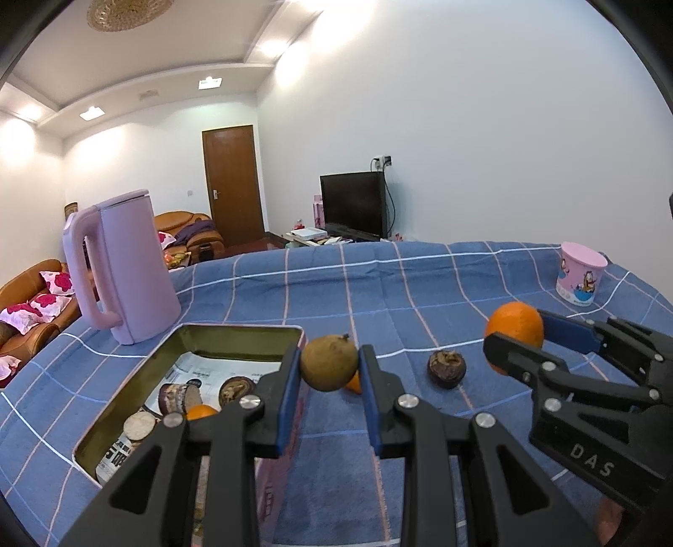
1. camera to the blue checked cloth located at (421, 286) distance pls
37.0cm
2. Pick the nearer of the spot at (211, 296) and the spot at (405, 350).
the spot at (405, 350)
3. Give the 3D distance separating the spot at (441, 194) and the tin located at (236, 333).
138.4cm
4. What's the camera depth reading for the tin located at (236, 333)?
24.7cm
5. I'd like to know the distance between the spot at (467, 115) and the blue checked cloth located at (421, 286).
117.3cm
